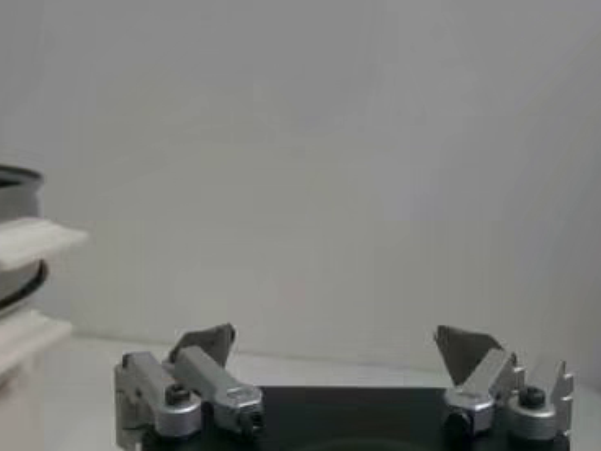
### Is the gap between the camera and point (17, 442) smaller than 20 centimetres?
Nope

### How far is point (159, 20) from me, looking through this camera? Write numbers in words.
Fifty-nine centimetres

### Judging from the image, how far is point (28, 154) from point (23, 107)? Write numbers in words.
Six centimetres

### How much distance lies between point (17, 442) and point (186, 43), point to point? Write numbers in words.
Forty-two centimetres

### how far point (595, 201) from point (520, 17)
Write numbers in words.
Twenty-one centimetres

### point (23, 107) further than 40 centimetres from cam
Yep

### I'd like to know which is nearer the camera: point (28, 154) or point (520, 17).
Point (520, 17)

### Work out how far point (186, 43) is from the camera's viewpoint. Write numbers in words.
Fifty-nine centimetres

